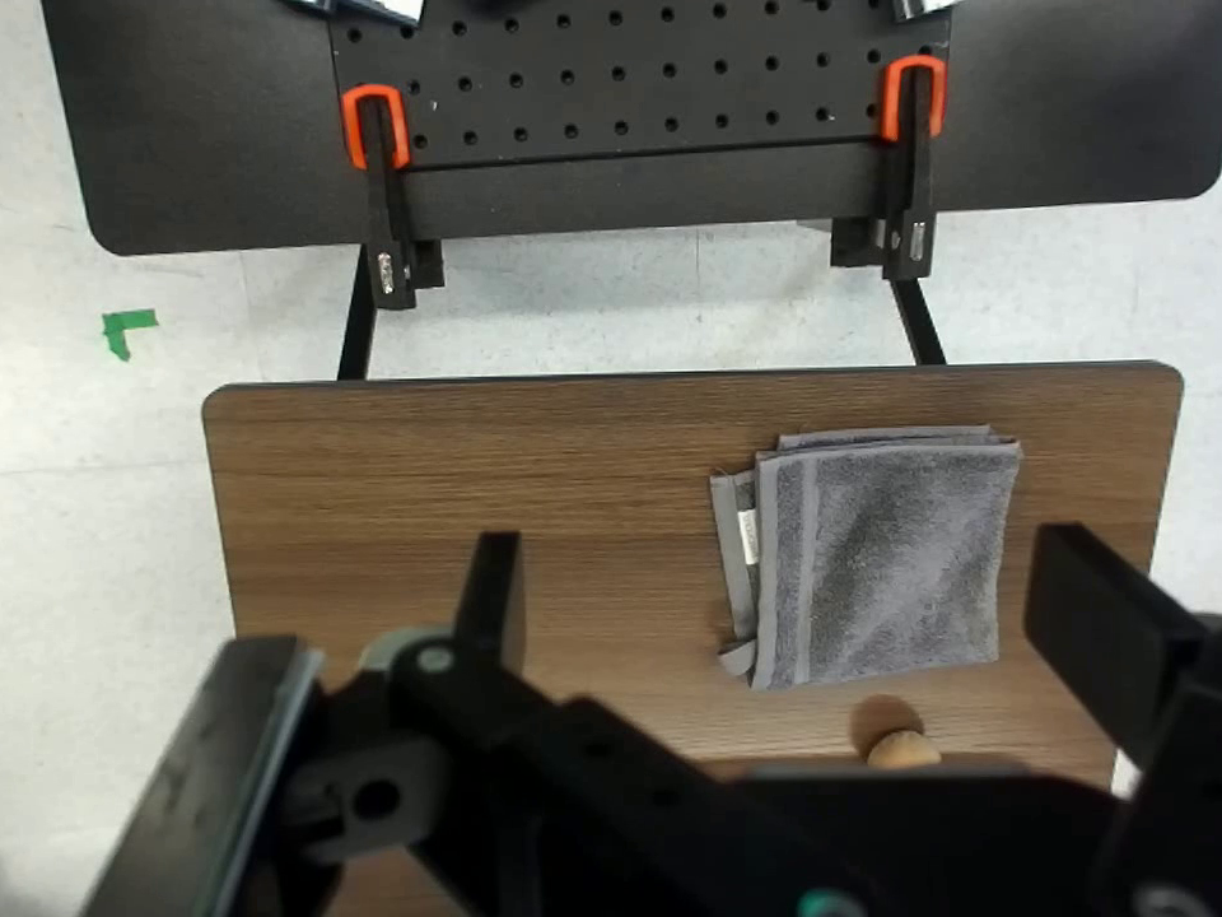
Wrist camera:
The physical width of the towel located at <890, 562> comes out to 175 millimeters.
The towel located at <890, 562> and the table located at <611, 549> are 182 millimeters apart.
